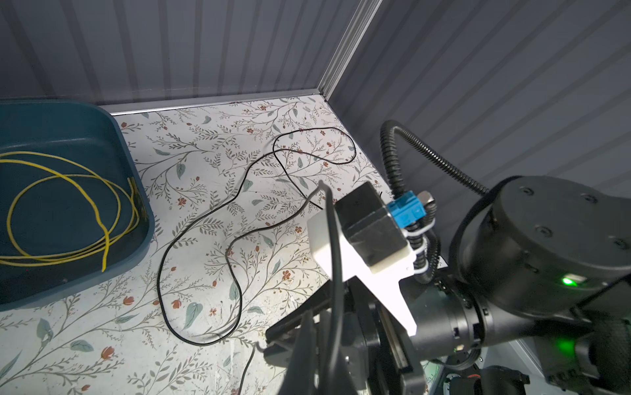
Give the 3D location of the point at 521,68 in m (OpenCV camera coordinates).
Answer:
(0.407, -0.239, 0.438)

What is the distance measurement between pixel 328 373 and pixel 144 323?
33.5 cm

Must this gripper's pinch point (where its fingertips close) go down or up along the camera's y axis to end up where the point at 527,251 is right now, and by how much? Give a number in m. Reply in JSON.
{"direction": "up", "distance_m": 0.026}

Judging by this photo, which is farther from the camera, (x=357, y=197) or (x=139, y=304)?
(x=139, y=304)

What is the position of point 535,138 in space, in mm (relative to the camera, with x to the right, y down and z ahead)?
(452, -114, 456)

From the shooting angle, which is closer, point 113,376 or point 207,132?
point 113,376

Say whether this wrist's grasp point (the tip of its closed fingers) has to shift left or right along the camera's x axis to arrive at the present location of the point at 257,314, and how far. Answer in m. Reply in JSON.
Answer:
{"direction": "left", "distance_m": 0.091}

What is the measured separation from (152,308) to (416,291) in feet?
1.08

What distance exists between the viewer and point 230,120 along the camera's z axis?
510 mm

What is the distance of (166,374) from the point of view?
274mm

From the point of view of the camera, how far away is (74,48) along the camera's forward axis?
33.4cm

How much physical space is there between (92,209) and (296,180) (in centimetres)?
34.4

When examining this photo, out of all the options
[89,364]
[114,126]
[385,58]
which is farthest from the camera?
[385,58]

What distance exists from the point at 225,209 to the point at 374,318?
331 millimetres

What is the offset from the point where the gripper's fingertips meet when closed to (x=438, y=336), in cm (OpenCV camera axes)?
(8.5, 3.9, 5.8)

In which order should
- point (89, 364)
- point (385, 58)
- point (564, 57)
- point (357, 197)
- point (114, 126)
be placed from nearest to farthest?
point (357, 197)
point (89, 364)
point (114, 126)
point (564, 57)
point (385, 58)

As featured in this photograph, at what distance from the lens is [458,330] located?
153mm

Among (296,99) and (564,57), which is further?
(296,99)

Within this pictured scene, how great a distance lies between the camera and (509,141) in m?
0.48

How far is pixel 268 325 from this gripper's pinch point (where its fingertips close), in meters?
0.30

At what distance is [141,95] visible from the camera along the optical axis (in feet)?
1.46

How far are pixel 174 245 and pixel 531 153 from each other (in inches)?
27.72

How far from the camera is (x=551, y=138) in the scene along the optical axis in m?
0.44

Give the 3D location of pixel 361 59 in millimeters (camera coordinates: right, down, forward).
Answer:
(137, -388, 668)

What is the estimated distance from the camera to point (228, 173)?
0.44m

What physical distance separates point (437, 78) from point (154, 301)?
702 millimetres

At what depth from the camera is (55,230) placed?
0.29 meters
